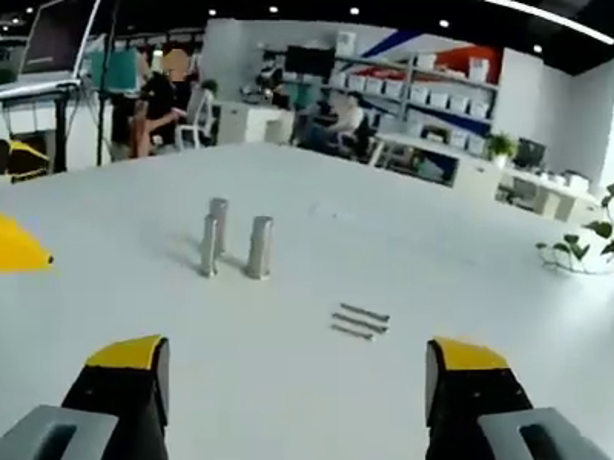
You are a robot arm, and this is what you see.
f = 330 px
Input: What's the depth to the point at [470, 135] in feet? Answer in JSON.
Output: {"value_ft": 14.8}
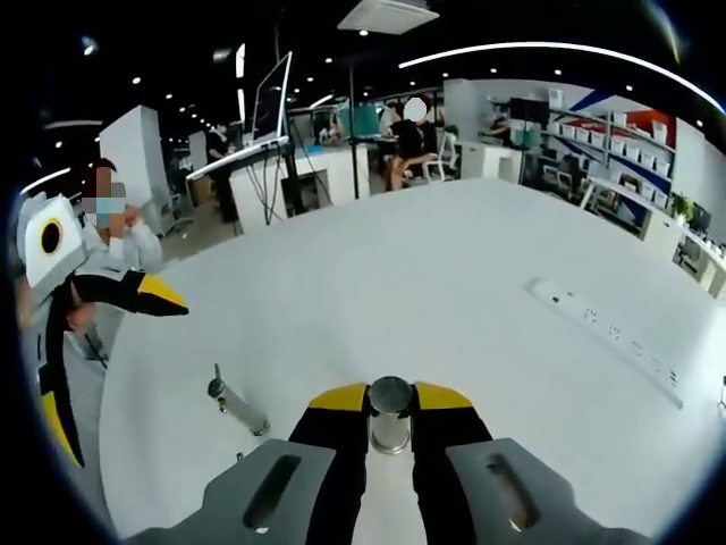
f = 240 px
Input: What's the depth to the point at [264, 192] in feet? Answer in JSON.
Output: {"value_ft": 5.4}
